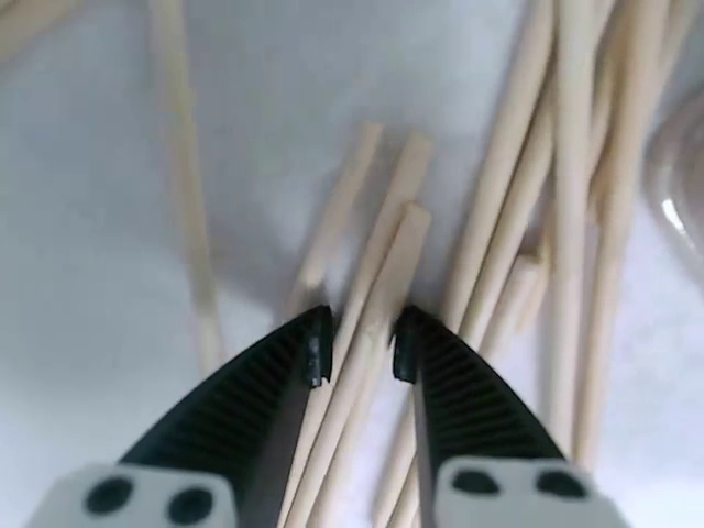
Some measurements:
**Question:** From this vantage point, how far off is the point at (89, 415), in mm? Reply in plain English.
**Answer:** The camera is separated from the point at (89, 415) by 156 mm.

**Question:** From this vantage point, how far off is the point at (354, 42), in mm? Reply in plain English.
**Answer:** The camera is separated from the point at (354, 42) by 109 mm.

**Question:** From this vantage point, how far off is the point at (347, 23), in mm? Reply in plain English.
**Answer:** The camera is separated from the point at (347, 23) by 108 mm.

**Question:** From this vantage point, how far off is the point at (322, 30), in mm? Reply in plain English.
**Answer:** The camera is separated from the point at (322, 30) by 108 mm.

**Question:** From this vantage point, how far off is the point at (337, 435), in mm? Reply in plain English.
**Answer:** The camera is separated from the point at (337, 435) by 149 mm.

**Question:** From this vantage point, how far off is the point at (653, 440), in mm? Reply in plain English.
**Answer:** The camera is separated from the point at (653, 440) by 148 mm.

